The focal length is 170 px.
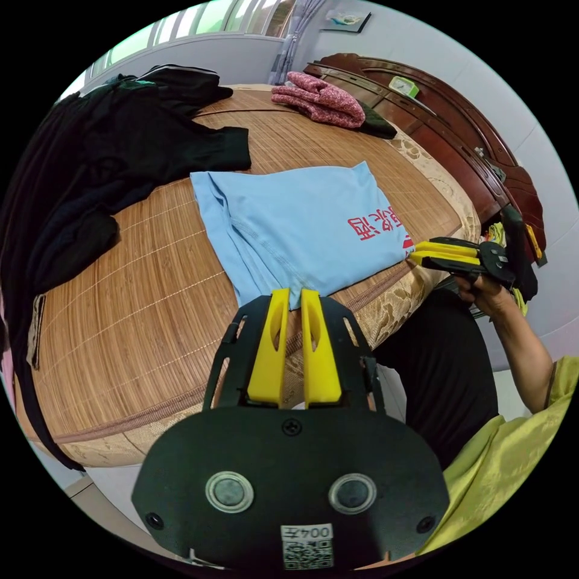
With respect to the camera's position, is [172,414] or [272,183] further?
[272,183]

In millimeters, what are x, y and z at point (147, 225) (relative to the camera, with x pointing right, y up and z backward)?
(-242, 117, -211)

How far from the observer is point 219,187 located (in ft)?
0.76

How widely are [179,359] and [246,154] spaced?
0.41 m

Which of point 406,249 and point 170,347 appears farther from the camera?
point 406,249

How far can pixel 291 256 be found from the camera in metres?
0.22

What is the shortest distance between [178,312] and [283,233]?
17.2 cm

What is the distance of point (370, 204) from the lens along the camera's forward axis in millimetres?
307

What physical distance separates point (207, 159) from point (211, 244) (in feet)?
0.77

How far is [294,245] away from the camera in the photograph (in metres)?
0.23

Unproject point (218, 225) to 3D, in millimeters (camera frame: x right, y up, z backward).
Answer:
(-104, 100, -220)

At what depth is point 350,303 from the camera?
241mm

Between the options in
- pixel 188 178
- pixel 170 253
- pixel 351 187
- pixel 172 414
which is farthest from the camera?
pixel 351 187

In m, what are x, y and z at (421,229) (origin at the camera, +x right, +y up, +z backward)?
(0.369, 0.185, -0.378)

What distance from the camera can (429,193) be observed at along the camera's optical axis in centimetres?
54.1

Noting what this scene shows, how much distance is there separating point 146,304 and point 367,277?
329 mm

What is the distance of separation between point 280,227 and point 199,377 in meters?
0.22

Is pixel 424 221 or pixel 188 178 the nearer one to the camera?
pixel 188 178

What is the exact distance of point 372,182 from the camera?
33.2cm

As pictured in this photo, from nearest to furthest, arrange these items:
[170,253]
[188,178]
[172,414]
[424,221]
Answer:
[172,414], [170,253], [188,178], [424,221]

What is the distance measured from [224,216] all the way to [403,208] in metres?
0.47

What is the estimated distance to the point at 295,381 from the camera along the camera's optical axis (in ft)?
0.65

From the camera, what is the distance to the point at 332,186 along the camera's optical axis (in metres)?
0.30
